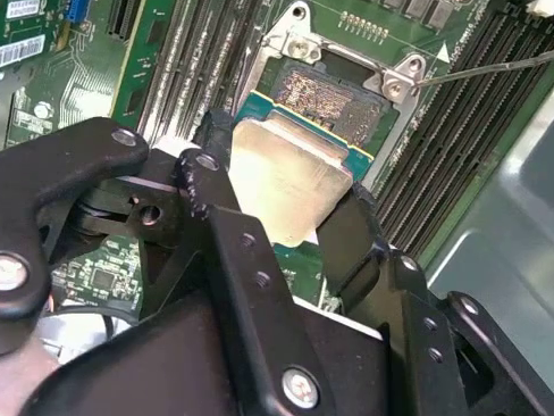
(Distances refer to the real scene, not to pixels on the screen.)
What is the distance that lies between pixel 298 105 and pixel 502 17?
0.301ft

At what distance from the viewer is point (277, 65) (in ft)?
0.64

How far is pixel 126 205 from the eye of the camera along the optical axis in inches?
3.90

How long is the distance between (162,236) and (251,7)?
12.1 centimetres

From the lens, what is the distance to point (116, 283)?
0.25m

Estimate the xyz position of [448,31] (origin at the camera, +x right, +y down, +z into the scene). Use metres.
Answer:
(0.073, -0.075, 0.193)

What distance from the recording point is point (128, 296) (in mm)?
256

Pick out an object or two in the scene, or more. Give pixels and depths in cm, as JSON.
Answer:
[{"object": "cpu", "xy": [291, 183], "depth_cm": 14.5}, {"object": "thin metal lever", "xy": [517, 65], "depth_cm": 19.3}]

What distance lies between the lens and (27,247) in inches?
2.47

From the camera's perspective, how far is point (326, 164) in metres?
0.14

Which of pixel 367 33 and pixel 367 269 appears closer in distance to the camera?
pixel 367 269

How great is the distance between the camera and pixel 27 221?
6.7cm

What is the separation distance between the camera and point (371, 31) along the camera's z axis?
7.54 inches

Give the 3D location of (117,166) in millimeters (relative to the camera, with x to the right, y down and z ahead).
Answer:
(-34, -9, 93)

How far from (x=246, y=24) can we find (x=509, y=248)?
0.15m

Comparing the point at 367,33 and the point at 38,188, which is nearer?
the point at 38,188

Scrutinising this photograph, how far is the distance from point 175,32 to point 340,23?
6.9 cm

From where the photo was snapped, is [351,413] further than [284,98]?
No
